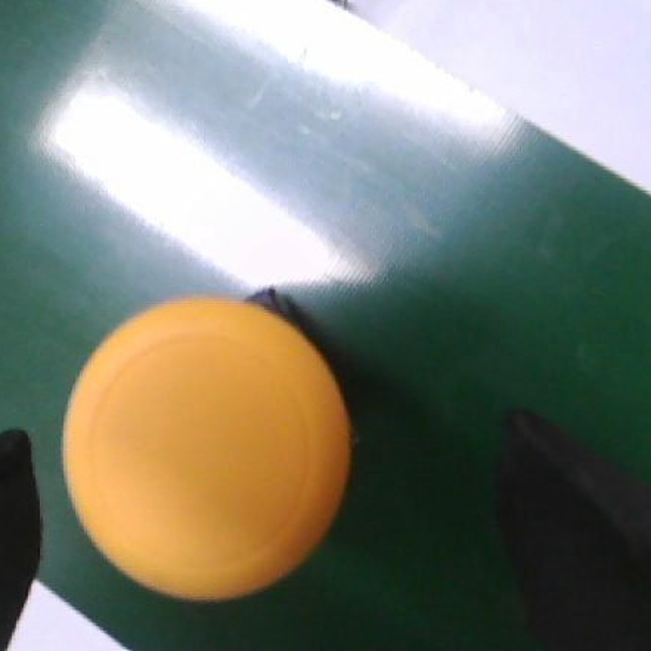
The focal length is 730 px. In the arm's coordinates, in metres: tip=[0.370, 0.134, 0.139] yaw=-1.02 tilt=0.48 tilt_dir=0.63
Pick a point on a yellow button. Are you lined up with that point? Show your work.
Yellow button: at (208, 445)
Spot straight below the gripper: (278, 479)
Offset right in the image ~ -0.008 m
Offset up in the image ~ 0.007 m
Image right, in the arm's axes = (cos(yaw), sin(yaw)) = (cos(-1.02), sin(-1.02)) = (0.523, -0.852)
Image up, in the arm's axes = (-sin(yaw), cos(yaw)) = (0.852, 0.523)
Move = offset right * image right + offset up * image up = -0.008 * (0.523, -0.852) + 0.007 * (0.852, 0.523) = (0.002, 0.010) m
New position = tip + move = (0.370, 0.134) + (0.002, 0.010) = (0.372, 0.144) m
Length of the move = sqrt(0.002**2 + 0.010**2) = 0.010 m
Lined up (within 0.02 m)? 0.010 < 0.02, so yes
